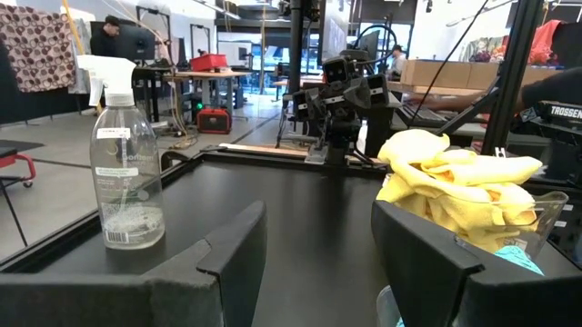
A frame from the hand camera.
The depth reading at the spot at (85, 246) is 0.40 m.
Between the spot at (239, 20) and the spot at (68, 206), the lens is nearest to the spot at (68, 206).
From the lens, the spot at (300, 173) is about 0.73 m away.
